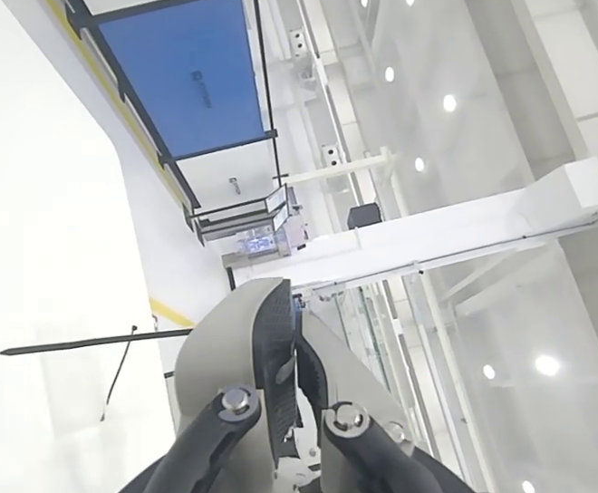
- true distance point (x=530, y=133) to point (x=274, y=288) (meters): 3.7
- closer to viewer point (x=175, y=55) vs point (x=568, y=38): point (x=175, y=55)
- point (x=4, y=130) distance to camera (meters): 0.4
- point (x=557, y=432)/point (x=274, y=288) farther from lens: point (x=557, y=432)
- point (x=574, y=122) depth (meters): 2.7
